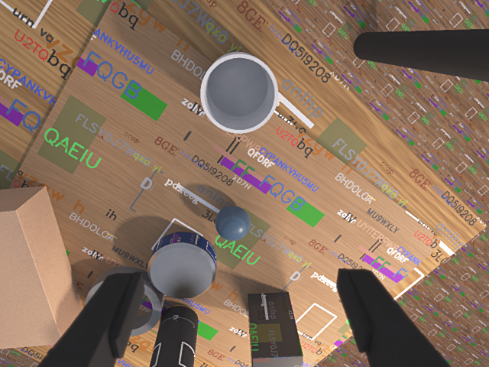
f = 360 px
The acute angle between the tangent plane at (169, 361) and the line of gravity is 0°.
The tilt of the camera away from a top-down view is 23°.
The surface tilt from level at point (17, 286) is 0°.
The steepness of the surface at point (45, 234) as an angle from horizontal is 90°.
